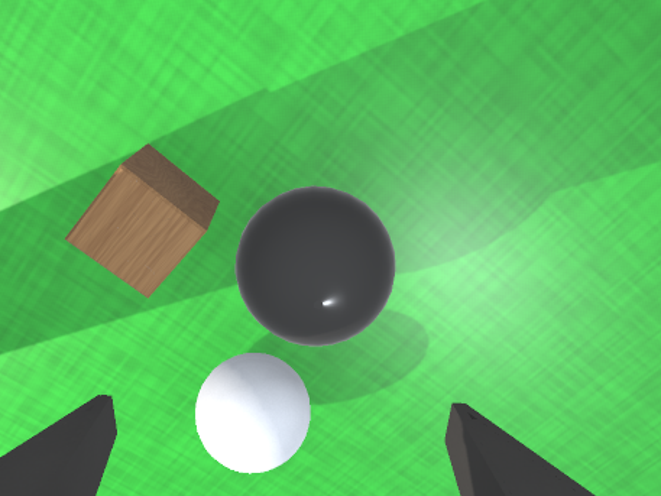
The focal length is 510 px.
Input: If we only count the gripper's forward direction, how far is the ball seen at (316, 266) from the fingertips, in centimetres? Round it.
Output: 5
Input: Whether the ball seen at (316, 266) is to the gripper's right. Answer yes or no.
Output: Yes
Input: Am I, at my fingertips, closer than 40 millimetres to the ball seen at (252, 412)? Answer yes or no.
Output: No
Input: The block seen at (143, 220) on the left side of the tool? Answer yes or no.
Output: Yes
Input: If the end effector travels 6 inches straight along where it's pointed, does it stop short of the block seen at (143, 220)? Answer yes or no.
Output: No
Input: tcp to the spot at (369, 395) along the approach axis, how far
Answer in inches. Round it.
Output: 4
